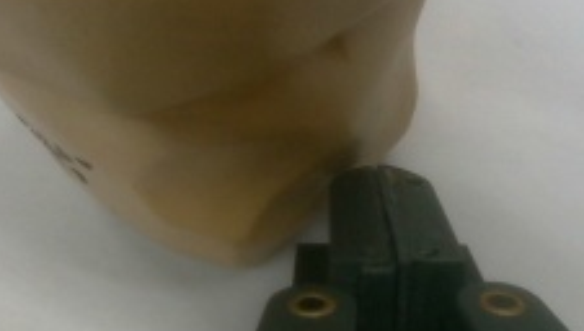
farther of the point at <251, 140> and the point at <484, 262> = The point at <484, 262>
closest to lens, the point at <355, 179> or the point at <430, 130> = The point at <355, 179>
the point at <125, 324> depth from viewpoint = 111 mm
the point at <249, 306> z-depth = 111 mm
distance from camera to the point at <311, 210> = 96 mm
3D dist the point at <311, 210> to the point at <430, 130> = 46 mm
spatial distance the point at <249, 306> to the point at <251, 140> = 49 mm
